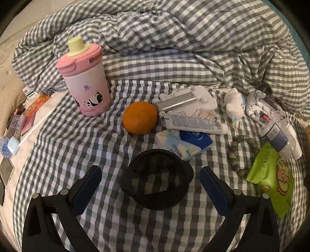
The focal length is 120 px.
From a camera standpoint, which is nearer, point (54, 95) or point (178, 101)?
point (178, 101)

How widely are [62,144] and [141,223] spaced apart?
184 millimetres

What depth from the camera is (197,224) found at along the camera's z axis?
0.354 feet

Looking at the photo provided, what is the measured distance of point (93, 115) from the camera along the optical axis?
0.23m

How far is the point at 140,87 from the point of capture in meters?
0.26

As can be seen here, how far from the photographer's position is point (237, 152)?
0.16m

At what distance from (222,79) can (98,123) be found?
1.007 feet

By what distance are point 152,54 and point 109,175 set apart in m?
0.26

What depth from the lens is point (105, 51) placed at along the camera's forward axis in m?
0.23

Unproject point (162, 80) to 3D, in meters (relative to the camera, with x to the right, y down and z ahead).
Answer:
(0.026, -0.120, 0.256)

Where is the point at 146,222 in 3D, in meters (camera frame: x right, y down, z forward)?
(-0.005, 0.110, 0.116)

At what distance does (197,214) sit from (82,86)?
25.8 centimetres

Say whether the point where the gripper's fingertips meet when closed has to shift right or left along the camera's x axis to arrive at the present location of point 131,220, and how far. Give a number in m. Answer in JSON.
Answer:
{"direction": "left", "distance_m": 0.022}

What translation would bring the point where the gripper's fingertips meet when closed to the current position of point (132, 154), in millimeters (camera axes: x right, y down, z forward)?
(-25, -4, 35)

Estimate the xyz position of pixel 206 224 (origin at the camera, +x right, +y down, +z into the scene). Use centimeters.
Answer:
(7.2, 11.6, 10.6)

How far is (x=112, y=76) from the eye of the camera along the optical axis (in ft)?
0.82

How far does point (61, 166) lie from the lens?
0.508 ft

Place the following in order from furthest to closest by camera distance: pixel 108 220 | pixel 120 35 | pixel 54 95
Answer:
pixel 54 95 > pixel 120 35 > pixel 108 220

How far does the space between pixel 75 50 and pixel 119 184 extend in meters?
0.21

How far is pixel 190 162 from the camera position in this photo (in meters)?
0.16

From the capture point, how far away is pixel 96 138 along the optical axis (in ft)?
0.60

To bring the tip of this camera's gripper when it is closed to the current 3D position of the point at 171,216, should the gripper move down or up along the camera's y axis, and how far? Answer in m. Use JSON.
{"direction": "down", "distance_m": 0.067}

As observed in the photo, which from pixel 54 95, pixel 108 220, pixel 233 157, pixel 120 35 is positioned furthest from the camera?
pixel 54 95

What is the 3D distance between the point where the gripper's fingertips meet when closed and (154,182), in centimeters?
3.2

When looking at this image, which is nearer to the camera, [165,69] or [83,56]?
[83,56]

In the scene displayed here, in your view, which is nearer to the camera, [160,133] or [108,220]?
[108,220]

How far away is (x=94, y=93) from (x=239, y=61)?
0.35 metres
